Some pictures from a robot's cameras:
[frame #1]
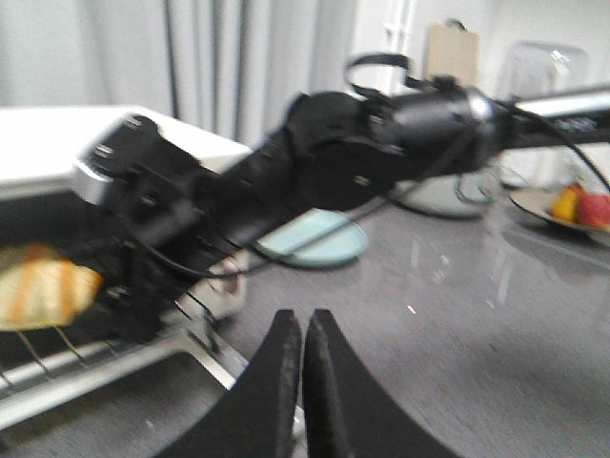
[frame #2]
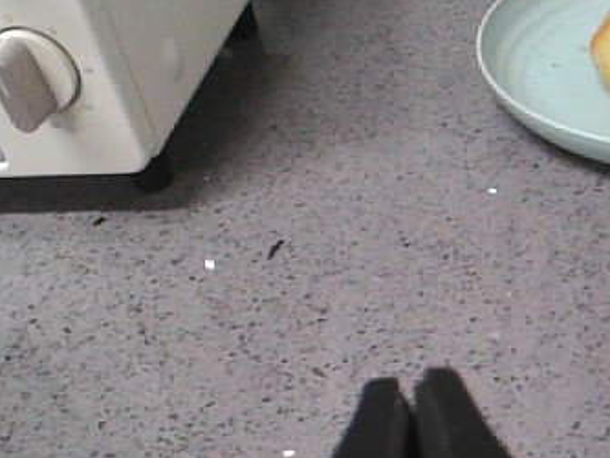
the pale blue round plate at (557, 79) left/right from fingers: right by 7.4 centimetres
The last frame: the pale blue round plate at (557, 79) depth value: 43.8 centimetres
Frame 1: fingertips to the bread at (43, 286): 29.4 centimetres
